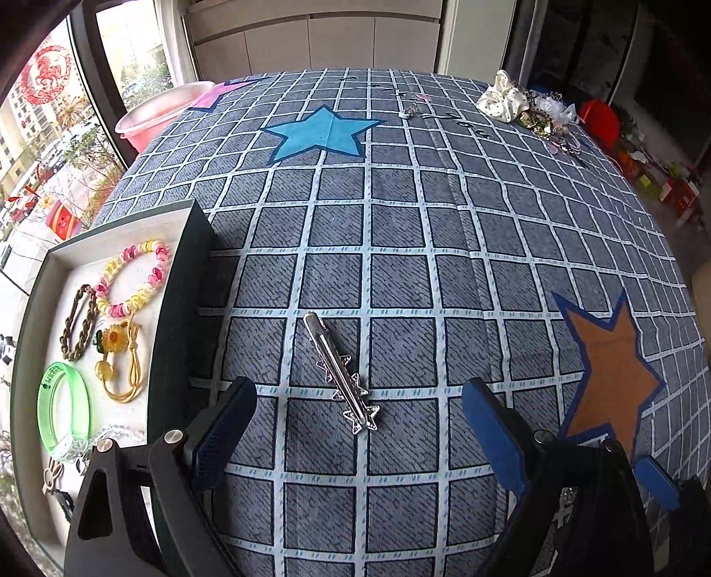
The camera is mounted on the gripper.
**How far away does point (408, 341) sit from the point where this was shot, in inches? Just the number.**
5.4

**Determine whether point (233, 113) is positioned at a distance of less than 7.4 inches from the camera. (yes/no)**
no

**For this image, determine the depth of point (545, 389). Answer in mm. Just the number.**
122

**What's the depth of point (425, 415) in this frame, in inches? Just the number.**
4.7

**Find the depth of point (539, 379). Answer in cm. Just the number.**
12.5

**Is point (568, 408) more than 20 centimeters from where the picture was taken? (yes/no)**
no

